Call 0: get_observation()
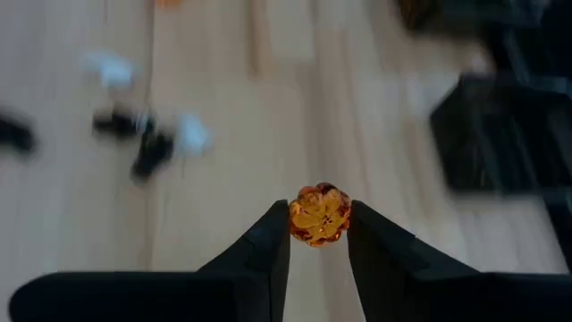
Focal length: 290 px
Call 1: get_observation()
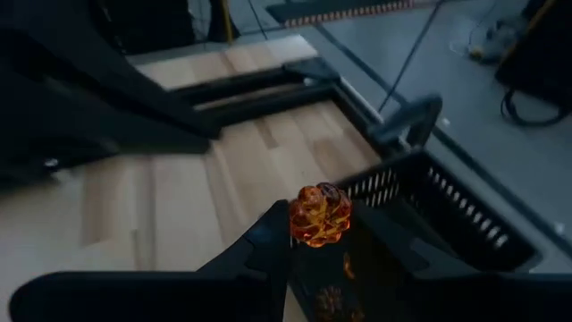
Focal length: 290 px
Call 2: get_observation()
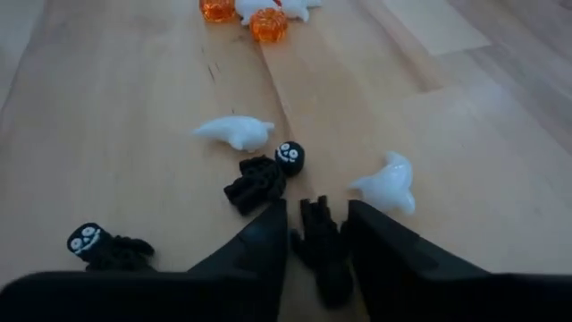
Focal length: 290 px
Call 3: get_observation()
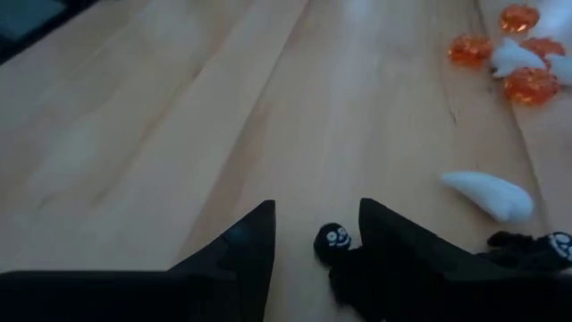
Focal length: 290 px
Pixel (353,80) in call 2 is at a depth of 12 centimetres.
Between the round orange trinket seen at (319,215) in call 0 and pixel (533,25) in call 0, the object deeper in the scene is pixel (533,25) in call 0.
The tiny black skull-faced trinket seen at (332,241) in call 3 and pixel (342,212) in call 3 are 2 centimetres apart.
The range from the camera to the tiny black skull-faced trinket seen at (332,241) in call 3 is 10 centimetres.
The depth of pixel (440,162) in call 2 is 9 centimetres.
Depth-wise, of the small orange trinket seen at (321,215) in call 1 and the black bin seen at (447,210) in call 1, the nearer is the small orange trinket.
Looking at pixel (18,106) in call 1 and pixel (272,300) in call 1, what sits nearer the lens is pixel (272,300) in call 1.
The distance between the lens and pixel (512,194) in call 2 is 9 centimetres.
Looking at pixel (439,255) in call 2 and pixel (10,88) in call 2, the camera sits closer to pixel (439,255) in call 2.
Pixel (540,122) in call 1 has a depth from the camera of 158 centimetres.
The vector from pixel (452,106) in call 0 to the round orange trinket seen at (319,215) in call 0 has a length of 22 centimetres.
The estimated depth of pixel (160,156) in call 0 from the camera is 18 centimetres.
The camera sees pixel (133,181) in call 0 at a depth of 18 centimetres.
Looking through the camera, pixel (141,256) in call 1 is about 24 centimetres away.
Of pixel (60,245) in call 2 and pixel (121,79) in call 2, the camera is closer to pixel (60,245) in call 2.
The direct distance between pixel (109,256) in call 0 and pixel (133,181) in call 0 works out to 5 centimetres.
